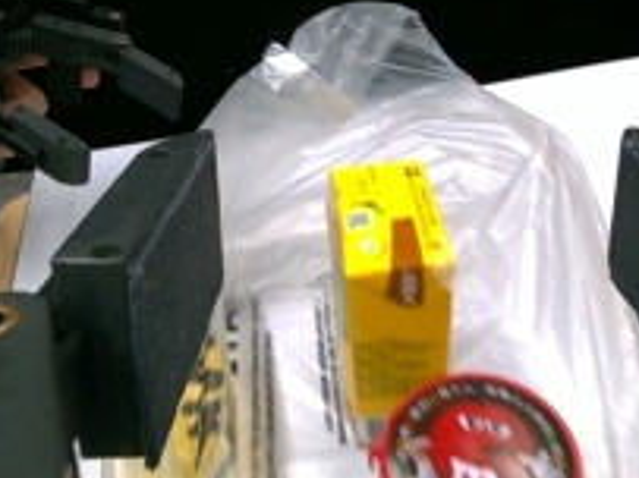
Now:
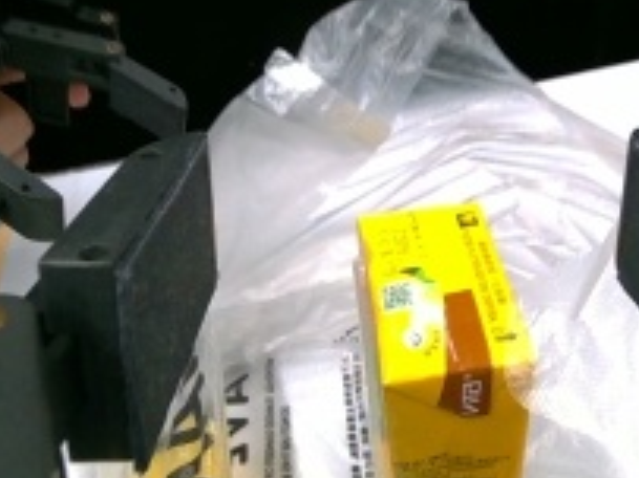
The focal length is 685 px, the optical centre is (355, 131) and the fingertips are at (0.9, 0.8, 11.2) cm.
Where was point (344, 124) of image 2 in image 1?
[323, 100]
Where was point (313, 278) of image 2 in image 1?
[293, 229]
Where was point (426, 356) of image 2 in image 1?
[377, 258]
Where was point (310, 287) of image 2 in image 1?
[290, 237]
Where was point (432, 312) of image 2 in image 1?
[383, 231]
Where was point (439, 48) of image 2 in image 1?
[395, 46]
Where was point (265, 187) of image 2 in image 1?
[259, 150]
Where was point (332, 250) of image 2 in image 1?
[308, 208]
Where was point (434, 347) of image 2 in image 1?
[383, 252]
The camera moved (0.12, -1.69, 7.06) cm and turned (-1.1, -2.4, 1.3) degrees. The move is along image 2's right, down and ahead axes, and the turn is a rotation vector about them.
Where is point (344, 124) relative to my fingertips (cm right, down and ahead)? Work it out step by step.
In image 1: (323, 100)
Lens distortion: small
Without the rotation = (323, 100) rotated by (1.1, 2.4, -1.3) degrees = (351, 87)
Shift in y = 87 − 124 = -37 px
Pixels from centre = 87 − 131 = -44 px
Depth = (focal length × move down − pixels from centre × move ahead) ÷ shift = (685 × (-1.69) − (-44) × 7.06) ÷ (-37) = (-1157.65 − (-310.64)) ÷ (-37) = -847.01 ÷ (-37) = 22.9 cm
Right of the camera = (x − centre x) × depth ÷ focal length = (344 − 355) × 22.9 ÷ 685 = -0.4 cm
Down from the camera = (y − centre y) × depth ÷ focal length = (124 − 131) × 22.9 ÷ 685 = -0.2 cm
Offset = (right, down, depth) − fingertips = (-0.4, -0.2, 22.9) − (0.9, 0.8, 11.2) = (-1.3, -1.0, 11.7) cm
Between the fingers? no
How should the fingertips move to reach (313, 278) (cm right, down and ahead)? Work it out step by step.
In image 1: (293, 229)
Lens distortion: small
Without the rotation = (293, 229) rotated by (1.1, 2.4, -1.3) degrees = (324, 216)
Shift in y = 216 − 278 = -62 px
Pixels from centre = 216 − 131 = 85 px
Depth = (focal length × move down − pixels from centre × move ahead) ÷ shift = (685 × (-1.69) − 85 × 7.06) ÷ (-62) = (-1157.65 − 600.1) ÷ (-62) = -1757.75 ÷ (-62) = 28.4 cm
Right of the camera = (x − centre x) × depth ÷ focal length = (313 − 355) × 28.4 ÷ 685 = -1.7 cm
Down from the camera = (y − centre y) × depth ÷ focal length = (278 − 131) × 28.4 ÷ 685 = 6.1 cm
Offset = (right, down, depth) − fingertips = (-1.7, 6.1, 28.4) − (0.9, 0.8, 11.2) = (-2.6, 5.3, 17.2) cm
Between the fingers? no
